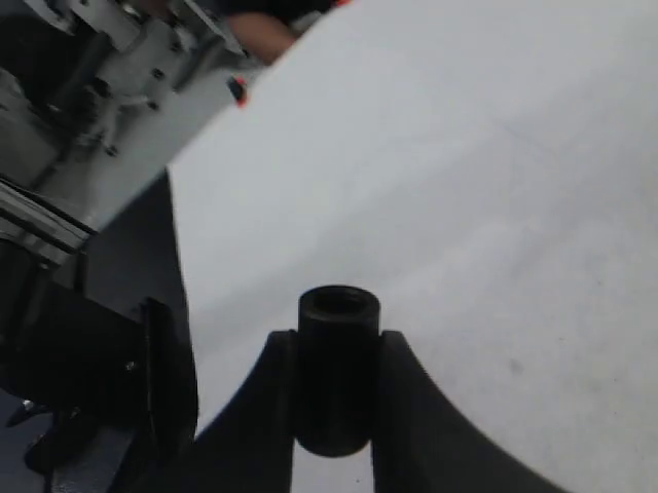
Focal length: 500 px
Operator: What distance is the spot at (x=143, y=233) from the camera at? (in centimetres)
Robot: 60 cm.
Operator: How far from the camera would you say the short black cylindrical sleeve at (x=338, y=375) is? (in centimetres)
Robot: 10 cm.
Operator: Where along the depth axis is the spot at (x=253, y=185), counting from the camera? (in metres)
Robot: 0.50 m.
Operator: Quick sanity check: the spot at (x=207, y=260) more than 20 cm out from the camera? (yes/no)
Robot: Yes.
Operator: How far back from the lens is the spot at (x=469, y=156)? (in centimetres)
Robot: 35 cm.
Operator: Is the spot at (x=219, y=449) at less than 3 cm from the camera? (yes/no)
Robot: No.
